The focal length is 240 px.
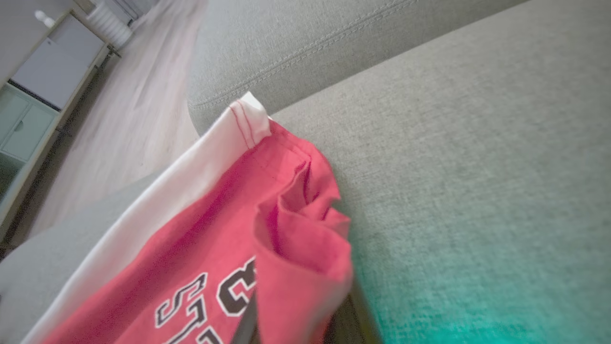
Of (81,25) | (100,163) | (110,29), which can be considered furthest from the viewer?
(110,29)

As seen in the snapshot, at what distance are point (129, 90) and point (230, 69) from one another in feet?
5.94

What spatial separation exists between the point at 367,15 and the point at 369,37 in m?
0.02

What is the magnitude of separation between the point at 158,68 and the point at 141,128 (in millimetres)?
560

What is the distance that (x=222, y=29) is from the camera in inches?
12.99

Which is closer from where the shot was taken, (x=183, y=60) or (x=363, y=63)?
(x=363, y=63)

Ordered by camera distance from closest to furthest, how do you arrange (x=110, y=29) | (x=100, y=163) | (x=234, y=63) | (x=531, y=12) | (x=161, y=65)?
(x=531, y=12) → (x=234, y=63) → (x=100, y=163) → (x=161, y=65) → (x=110, y=29)

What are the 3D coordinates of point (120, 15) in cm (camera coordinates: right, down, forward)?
(-212.8, -201.9, 257.5)

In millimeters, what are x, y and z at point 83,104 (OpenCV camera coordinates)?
(-2023, -791, 2059)

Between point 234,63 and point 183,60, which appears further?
point 183,60

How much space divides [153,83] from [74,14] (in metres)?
1.36

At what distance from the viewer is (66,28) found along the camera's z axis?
68.94 inches

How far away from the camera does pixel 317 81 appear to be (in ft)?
0.90

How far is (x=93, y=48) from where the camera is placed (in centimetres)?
193.4

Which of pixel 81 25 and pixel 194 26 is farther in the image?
pixel 81 25

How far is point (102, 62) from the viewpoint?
90.45 inches

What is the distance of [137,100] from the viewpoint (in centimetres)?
143.0

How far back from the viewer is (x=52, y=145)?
1.80 m

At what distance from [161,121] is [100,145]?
1.981 ft

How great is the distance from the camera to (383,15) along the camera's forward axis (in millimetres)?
234

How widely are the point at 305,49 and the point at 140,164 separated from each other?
42.42 inches

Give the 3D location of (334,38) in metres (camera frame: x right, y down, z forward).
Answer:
(0.031, -0.165, 0.252)

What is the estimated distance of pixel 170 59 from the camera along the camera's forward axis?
4.865 feet
